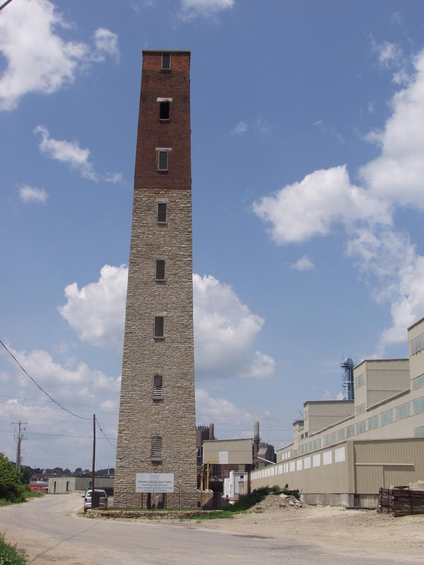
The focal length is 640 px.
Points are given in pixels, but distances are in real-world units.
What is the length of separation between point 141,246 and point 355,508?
1892cm

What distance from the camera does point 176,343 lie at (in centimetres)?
3712

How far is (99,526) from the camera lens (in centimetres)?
2677

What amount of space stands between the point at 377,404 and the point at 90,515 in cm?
2438

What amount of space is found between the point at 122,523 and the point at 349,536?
36.6ft

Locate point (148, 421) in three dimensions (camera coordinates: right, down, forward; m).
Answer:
(-3.58, 7.82, 36.00)

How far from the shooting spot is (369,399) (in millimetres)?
53562

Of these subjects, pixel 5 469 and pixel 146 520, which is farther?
pixel 5 469

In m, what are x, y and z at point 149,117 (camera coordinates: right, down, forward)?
(-4.07, -10.73, 41.62)

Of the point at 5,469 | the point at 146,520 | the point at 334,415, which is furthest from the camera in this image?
the point at 334,415

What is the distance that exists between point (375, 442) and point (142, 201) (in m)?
19.5

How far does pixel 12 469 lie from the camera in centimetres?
5353

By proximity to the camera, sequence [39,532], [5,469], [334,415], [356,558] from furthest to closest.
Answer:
[334,415]
[5,469]
[39,532]
[356,558]

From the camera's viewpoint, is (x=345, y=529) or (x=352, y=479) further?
(x=352, y=479)

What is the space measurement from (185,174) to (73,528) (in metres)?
22.6

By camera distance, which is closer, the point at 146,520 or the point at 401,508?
the point at 401,508

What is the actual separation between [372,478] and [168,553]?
60.8ft

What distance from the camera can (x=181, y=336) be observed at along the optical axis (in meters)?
37.3

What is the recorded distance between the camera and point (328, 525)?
26.2m

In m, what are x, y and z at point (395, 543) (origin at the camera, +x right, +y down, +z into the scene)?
(5.47, 7.78, 19.12)

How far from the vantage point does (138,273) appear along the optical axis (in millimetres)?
38219

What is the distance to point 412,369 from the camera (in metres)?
40.4

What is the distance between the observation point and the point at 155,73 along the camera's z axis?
42500mm
